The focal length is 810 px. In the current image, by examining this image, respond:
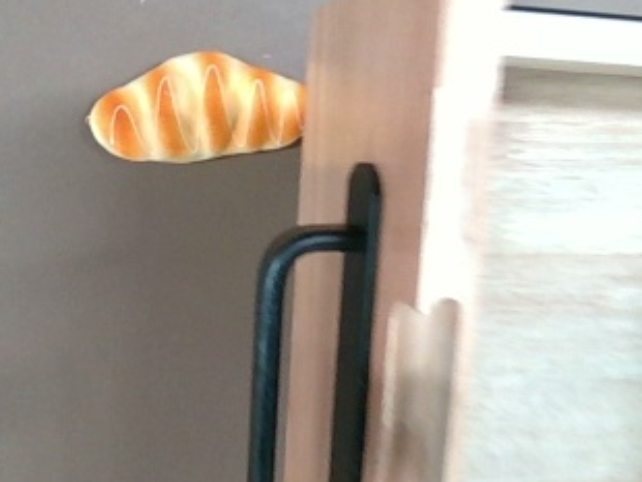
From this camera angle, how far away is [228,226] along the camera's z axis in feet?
1.679

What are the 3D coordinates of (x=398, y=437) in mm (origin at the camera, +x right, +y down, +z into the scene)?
(22, 57, 236)

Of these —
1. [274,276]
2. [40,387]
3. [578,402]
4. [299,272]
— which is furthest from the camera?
[40,387]

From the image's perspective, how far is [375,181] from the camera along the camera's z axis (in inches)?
9.53

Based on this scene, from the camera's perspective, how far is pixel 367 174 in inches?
9.63

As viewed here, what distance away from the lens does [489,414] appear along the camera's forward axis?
1.128ft

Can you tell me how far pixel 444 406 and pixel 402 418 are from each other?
1.9 cm

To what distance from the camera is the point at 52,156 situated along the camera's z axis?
47.6 cm

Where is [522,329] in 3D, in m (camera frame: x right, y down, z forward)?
(0.084, 0.037, 0.339)

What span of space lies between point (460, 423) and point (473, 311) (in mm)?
31

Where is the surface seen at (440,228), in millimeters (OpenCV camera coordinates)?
(31, -3, 211)

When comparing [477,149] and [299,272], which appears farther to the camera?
[299,272]

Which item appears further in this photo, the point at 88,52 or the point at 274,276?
the point at 88,52

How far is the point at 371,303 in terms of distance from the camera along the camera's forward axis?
246 millimetres

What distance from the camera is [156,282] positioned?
0.506 metres

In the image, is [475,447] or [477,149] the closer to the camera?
[477,149]

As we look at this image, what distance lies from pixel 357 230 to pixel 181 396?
0.311 metres

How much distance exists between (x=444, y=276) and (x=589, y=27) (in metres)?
0.091

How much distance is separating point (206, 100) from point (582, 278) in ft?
0.755

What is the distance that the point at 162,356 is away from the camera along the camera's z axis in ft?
1.694

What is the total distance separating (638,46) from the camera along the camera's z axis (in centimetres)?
24.7

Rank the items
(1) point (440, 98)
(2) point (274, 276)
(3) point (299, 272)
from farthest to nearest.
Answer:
(3) point (299, 272) > (2) point (274, 276) > (1) point (440, 98)

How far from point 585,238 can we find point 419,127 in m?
0.152
